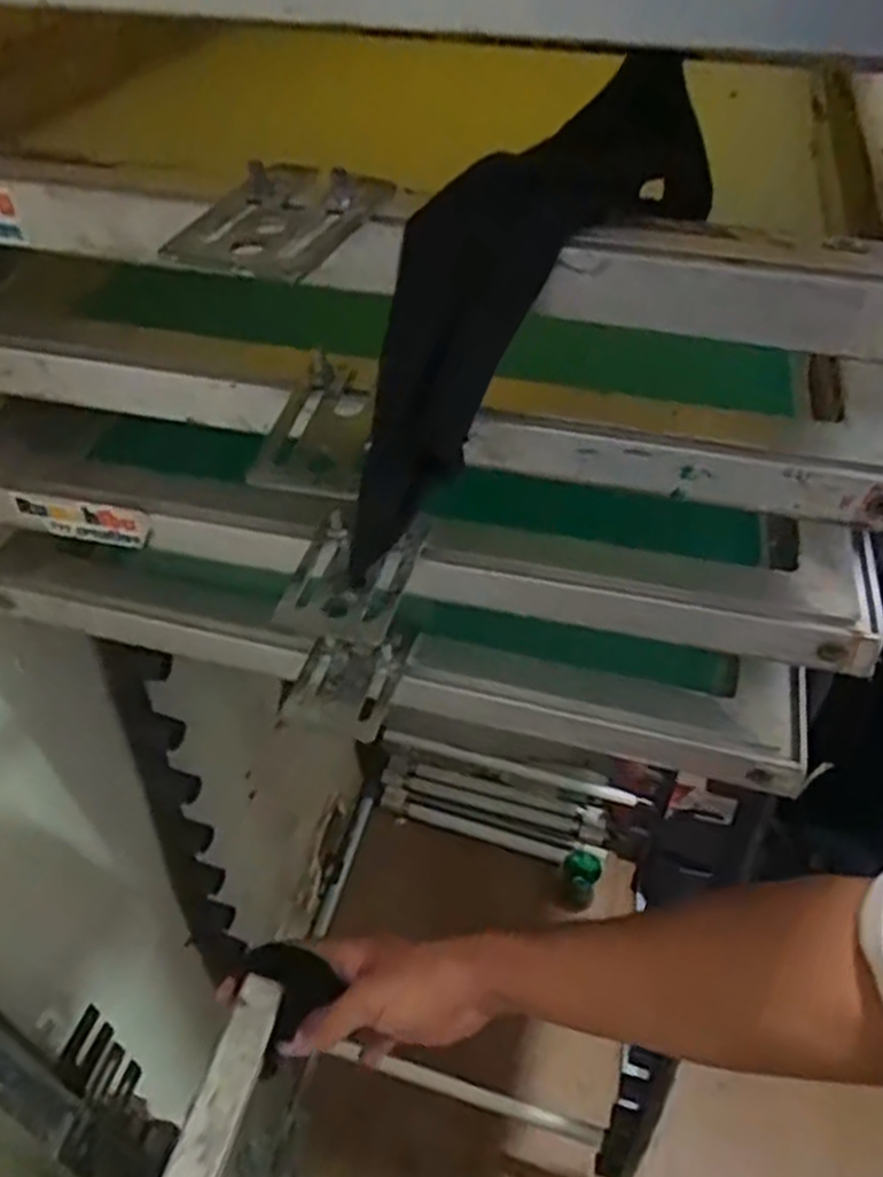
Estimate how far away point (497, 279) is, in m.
0.296
